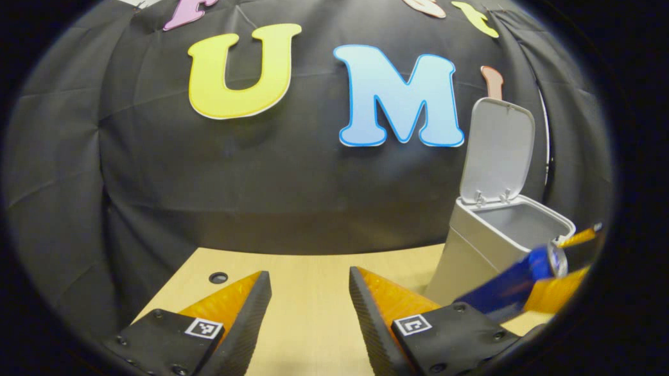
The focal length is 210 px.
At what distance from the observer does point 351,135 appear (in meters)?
0.443

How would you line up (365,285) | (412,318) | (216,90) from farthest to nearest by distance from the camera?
(216,90), (365,285), (412,318)

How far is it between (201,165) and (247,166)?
12.6cm

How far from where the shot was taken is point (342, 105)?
0.438 meters

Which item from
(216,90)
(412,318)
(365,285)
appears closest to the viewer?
(412,318)

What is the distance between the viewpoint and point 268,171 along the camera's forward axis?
1.535ft

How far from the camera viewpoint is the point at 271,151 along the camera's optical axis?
0.454 meters

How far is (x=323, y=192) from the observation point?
50.1cm

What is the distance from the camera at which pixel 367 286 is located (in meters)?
0.116

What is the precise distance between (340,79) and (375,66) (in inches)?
3.54

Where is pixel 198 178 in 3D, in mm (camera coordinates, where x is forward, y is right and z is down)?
(447, -350, -25)

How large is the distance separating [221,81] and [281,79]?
146mm

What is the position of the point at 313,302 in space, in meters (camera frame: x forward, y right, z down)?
(0.465, -0.043, 0.344)

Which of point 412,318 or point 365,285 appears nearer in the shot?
point 412,318

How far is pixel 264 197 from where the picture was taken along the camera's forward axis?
19.23 inches

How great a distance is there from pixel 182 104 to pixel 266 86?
0.234m

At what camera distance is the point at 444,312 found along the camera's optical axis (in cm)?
7.2

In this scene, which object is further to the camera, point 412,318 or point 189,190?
point 189,190

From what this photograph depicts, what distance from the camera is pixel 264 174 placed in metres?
0.469

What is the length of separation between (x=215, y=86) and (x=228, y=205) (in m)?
0.344

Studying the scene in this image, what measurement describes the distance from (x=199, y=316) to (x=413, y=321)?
10.0cm

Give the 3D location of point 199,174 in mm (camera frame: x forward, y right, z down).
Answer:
(443, -344, -38)
